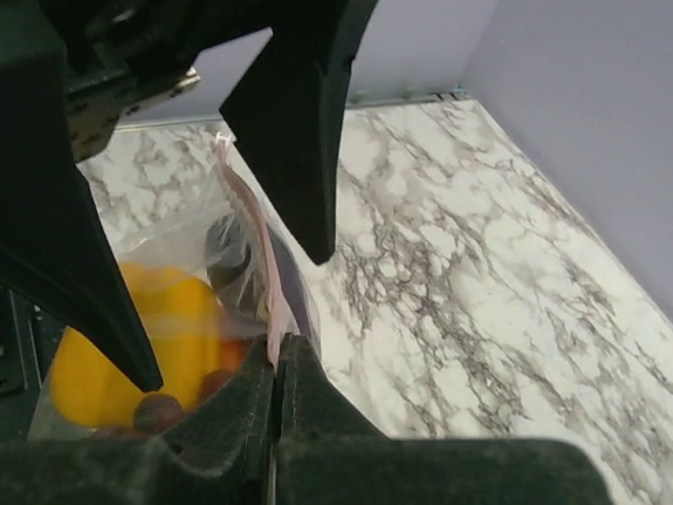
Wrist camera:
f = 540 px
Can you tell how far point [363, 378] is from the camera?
Close to 55.3 centimeters.
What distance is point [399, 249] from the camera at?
Depth: 68.1 centimeters.
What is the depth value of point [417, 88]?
It's roughly 96.1 centimeters from the lens.
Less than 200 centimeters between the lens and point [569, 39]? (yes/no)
yes
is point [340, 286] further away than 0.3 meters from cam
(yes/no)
yes
